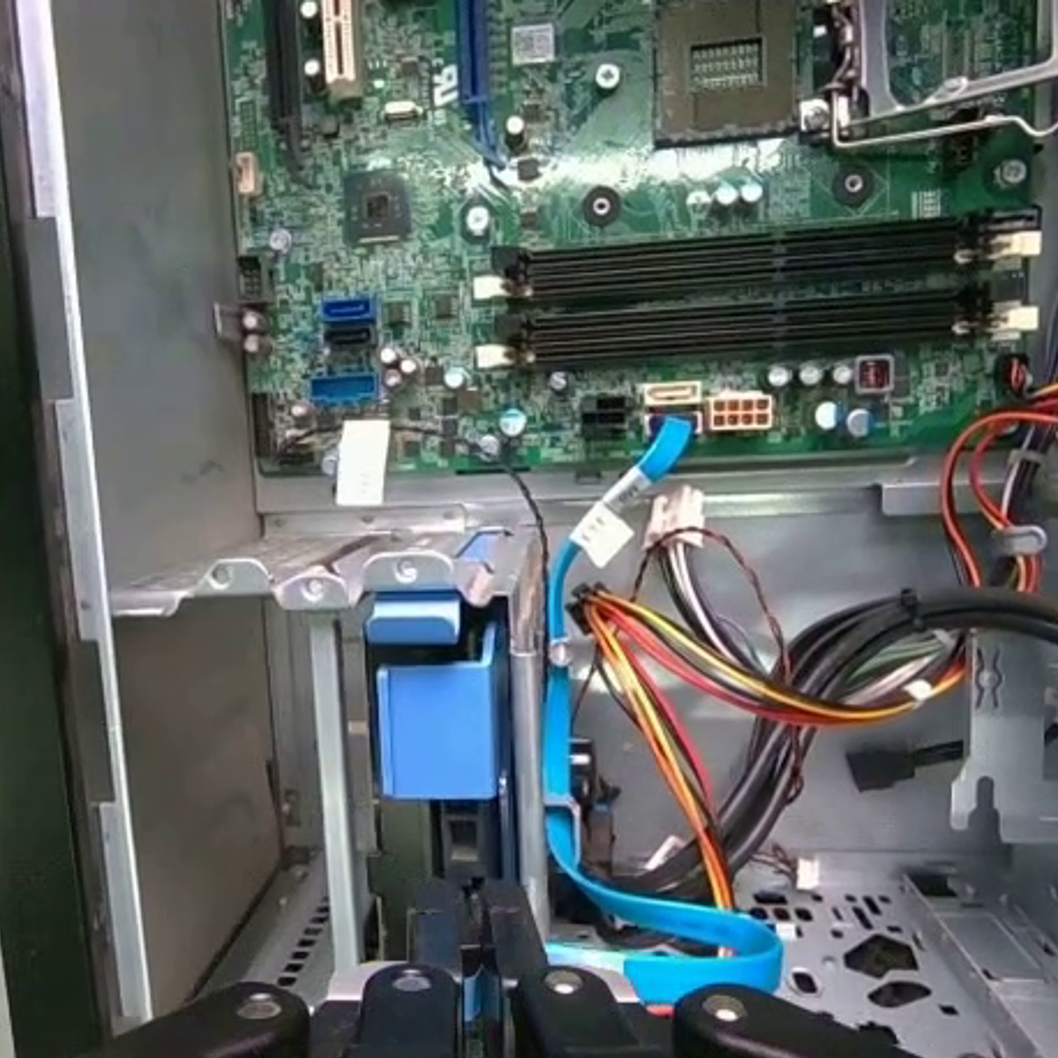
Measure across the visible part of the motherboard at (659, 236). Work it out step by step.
Real span ≈ 24.3 cm
Edges: (239, 236), (1036, 236)
Apparent span = 1036 - 239 = 797 px
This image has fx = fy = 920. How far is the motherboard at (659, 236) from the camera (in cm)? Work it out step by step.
Distance from the camera = focal length · real span / apparent span = 920 · 24.3 / 797 = 28.1 cm
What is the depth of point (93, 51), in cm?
22.8
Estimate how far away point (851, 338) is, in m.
0.279
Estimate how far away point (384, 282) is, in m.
0.305
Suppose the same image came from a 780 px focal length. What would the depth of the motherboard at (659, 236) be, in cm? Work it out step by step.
Distance from the camera = focal length · real span / apparent span = 780 · 24.3 / 797 = 23.8 cm
